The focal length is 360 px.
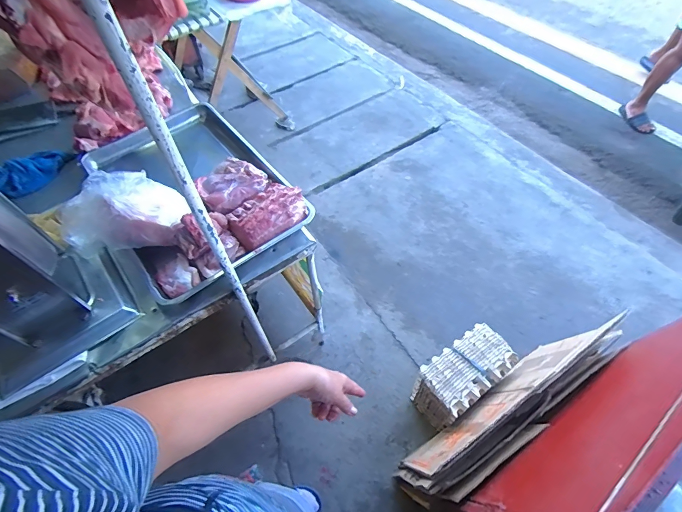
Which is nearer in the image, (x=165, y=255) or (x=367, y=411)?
(x=165, y=255)

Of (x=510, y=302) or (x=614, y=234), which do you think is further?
(x=614, y=234)

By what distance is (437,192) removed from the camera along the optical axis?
1.87m

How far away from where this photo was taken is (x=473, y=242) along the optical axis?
172.0 cm

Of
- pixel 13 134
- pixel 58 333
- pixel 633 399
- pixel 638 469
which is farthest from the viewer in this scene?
pixel 13 134

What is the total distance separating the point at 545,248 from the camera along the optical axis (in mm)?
1701

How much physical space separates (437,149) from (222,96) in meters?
1.45

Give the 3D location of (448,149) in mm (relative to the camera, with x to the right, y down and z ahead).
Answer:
(624, -621, 2100)

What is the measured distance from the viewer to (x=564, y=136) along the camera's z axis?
2.31 metres

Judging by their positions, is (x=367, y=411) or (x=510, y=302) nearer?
(x=367, y=411)

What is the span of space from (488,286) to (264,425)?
1.07 meters

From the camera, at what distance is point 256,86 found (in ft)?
6.33

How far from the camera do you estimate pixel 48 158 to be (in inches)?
39.19

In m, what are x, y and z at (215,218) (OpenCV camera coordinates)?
(-0.283, -0.085, 0.814)

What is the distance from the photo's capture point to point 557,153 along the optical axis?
226.1 centimetres

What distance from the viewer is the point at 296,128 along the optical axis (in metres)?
2.22

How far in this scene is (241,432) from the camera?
1278 millimetres

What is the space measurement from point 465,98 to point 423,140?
0.71 m

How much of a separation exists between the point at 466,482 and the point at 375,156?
1.72 meters

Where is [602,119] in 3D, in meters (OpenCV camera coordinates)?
(1.666, -0.866, 2.302)

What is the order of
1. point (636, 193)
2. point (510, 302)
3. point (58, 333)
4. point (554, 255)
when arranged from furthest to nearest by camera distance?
point (636, 193), point (554, 255), point (510, 302), point (58, 333)

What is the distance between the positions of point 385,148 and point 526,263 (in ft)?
3.36

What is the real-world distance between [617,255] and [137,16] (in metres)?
1.96
